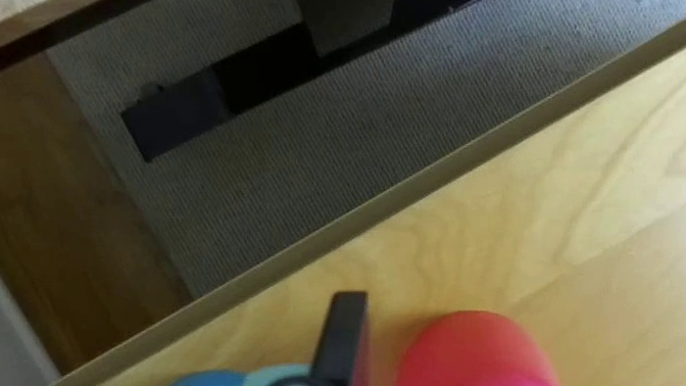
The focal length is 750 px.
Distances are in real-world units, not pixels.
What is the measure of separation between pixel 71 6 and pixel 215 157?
0.729 m

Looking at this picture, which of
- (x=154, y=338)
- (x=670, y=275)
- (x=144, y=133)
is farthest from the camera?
(x=144, y=133)

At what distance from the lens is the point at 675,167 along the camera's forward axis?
350mm

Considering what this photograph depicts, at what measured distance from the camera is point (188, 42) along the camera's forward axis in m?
1.147

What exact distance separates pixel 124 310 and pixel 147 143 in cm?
27.8

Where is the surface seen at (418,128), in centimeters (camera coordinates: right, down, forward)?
(11.3, -9.6, 111.8)

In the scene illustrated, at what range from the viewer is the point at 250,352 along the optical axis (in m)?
0.358

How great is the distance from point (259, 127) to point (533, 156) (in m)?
0.813

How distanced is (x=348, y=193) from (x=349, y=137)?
0.083m

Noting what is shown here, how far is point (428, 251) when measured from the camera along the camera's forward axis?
0.355 meters

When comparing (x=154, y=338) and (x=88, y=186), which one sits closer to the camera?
(x=154, y=338)

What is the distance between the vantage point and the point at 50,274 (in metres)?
1.160

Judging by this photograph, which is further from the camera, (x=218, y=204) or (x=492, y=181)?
(x=218, y=204)

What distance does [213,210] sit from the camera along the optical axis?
3.730 ft

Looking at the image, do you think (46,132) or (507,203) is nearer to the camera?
(507,203)

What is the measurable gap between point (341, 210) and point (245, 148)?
6.62 inches

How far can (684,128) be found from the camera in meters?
0.350

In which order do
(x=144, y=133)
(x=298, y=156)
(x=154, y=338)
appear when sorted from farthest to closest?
(x=298, y=156) > (x=144, y=133) > (x=154, y=338)

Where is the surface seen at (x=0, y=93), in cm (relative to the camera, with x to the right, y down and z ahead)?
(-49.4, -14.2, 116.9)

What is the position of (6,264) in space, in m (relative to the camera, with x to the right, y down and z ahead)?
(-0.492, 0.109, 1.167)

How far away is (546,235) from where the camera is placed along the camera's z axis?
0.353m

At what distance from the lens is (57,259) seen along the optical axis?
45.66 inches

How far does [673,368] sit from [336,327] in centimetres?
27.8
